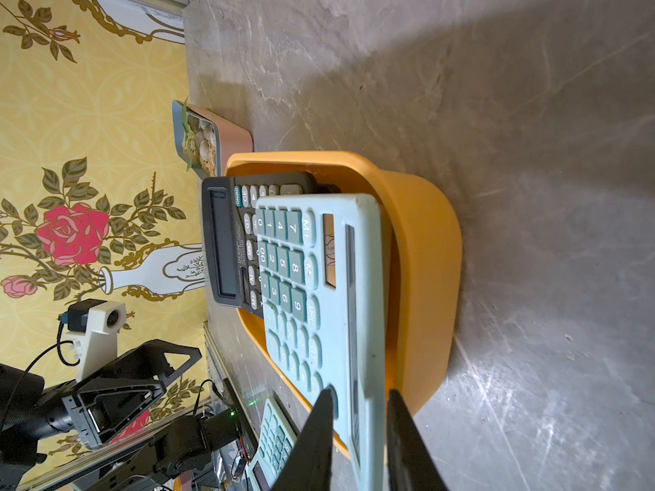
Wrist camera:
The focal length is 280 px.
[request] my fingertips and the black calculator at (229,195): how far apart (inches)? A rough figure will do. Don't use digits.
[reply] nine inches
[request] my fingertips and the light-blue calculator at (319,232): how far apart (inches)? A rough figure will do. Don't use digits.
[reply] three inches
